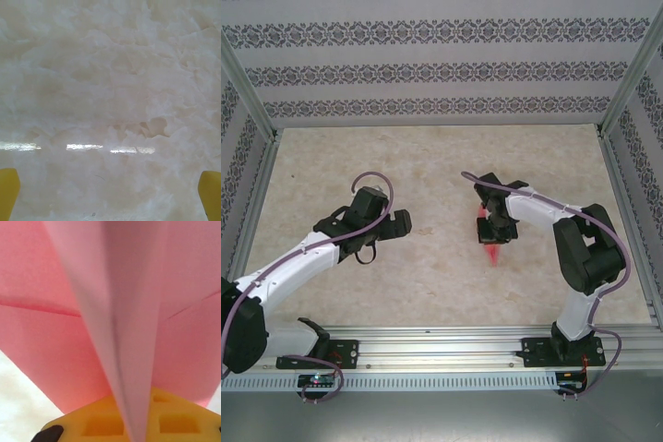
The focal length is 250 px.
Q: Is my end effector aligned on the paper plane at (128,277) inside 2 centimetres? Answer in JSON.
A: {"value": false}
Q: how far forward must the claw go to be level with the paper plane at (128,277)
Give it in centimetres. Round it. Answer in JSON.
A: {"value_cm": 1}
